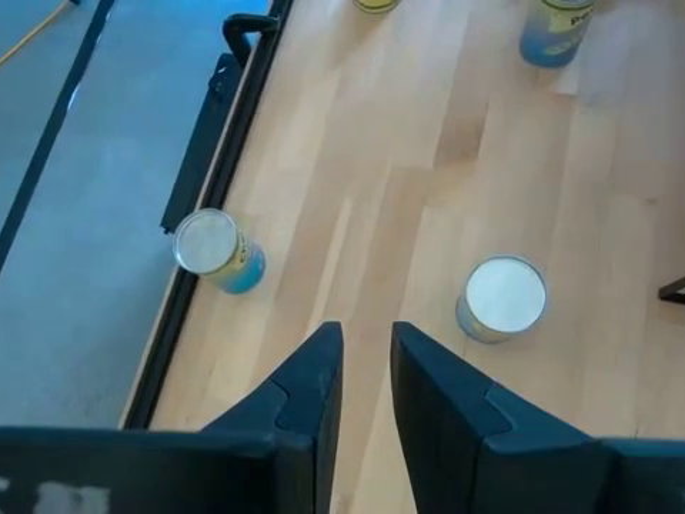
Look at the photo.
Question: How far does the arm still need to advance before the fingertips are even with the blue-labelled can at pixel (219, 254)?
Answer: That'd be 33.3 centimetres.

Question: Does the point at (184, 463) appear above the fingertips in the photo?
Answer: No.

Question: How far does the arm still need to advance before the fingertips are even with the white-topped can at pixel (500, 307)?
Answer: That'd be 26.3 centimetres.

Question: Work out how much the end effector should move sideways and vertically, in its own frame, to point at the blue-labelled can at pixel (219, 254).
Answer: The gripper should go 11.3 centimetres left and 9.3 centimetres down.

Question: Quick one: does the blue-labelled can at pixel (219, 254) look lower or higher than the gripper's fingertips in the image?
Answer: The blue-labelled can at pixel (219, 254) is higher in the image.

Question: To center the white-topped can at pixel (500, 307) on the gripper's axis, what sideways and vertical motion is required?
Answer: The sideways and vertical offset from the gripper's axis to the white-topped can at pixel (500, 307) is 14.2 centimetres right and 11.6 centimetres down.

